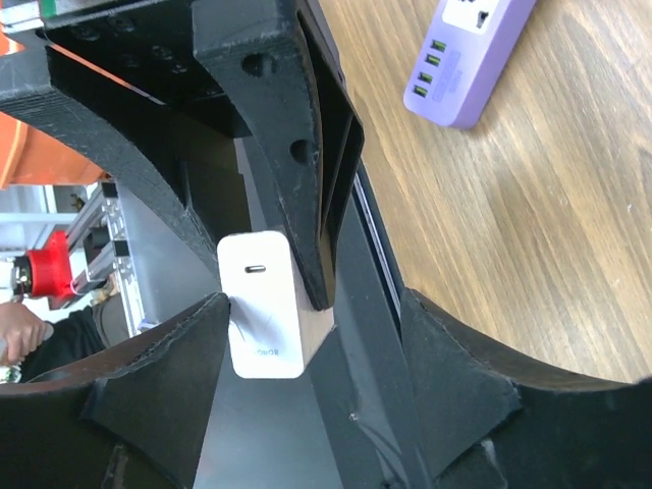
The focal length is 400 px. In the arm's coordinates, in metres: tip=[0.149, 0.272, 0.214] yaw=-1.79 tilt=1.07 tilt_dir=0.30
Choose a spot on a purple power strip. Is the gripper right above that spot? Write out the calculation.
Purple power strip: pixel (472, 38)
Going straight down, the gripper lands at: (313, 299)
Offset right in the image ≈ 0.000 m
Offset up in the image ≈ 0.152 m
Image right, in the arm's axes = (cos(yaw), sin(yaw)) = (cos(-1.79), sin(-1.79)) = (-0.217, -0.976)
Image up, in the arm's axes = (-sin(yaw), cos(yaw)) = (0.976, -0.217)
Move = offset right × image right + offset up × image up = 0.000 × (-0.217, -0.976) + 0.152 × (0.976, -0.217) = (0.148, -0.033) m
Target = tip + move = (0.149, 0.272) + (0.148, -0.033) = (0.297, 0.239) m
Distance to move = √(0.148² + (-0.033)²) = 0.152 m
Lined up (within 0.02 m)? 0.152 ≥ 0.02, so no
